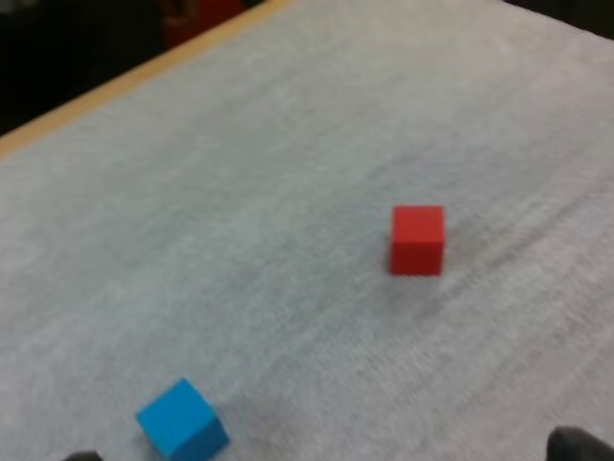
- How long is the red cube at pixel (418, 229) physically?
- 4.9 centimetres
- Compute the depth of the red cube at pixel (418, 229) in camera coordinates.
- 44.5 centimetres
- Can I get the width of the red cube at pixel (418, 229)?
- 3.4 centimetres
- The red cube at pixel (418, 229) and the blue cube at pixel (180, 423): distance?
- 20.5 centimetres
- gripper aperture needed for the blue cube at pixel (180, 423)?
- 3.5 centimetres
